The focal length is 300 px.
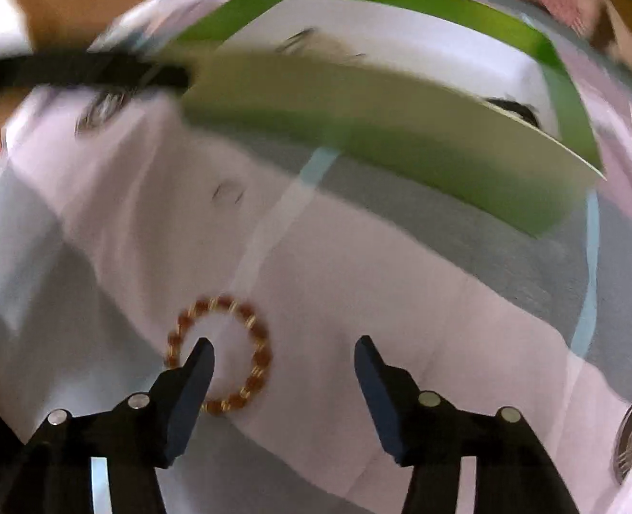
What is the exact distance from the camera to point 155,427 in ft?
0.197

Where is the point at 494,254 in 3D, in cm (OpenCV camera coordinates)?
(10.5, -0.2, 15.0)

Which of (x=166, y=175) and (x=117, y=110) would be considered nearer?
(x=166, y=175)

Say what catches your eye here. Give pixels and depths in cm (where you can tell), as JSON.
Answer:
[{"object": "bedspread", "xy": [337, 339], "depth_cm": 13.8}, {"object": "bracelet", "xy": [220, 354]}]

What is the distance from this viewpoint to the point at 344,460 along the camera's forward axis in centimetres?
11.5

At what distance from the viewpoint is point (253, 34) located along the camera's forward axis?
22.1 cm

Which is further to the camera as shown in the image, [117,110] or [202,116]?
[117,110]

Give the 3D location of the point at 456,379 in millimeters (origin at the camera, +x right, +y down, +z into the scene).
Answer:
(72, 60, 126)

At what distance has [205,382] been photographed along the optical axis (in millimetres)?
101

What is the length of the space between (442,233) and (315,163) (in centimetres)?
8.8

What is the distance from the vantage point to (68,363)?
13.3 centimetres

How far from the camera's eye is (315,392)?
0.129 meters

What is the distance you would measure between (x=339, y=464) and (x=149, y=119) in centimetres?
26.1

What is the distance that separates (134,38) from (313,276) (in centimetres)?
47.7

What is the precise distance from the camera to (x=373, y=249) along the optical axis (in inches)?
6.10

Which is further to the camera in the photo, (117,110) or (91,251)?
(117,110)

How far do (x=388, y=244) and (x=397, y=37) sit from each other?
24.6cm

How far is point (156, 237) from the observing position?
0.543 ft
